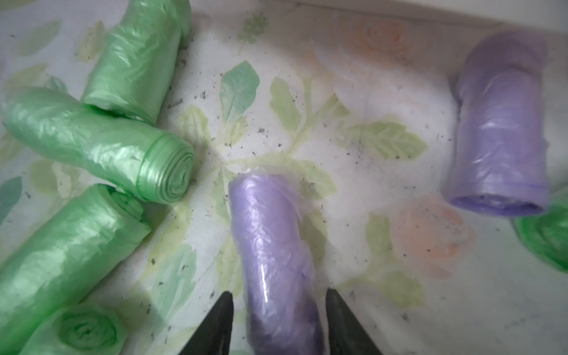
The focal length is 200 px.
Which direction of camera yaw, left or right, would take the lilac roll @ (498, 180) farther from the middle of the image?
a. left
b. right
a
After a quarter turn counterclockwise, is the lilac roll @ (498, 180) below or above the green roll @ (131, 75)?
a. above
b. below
a
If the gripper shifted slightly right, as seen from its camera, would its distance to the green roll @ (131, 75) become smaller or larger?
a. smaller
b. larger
b
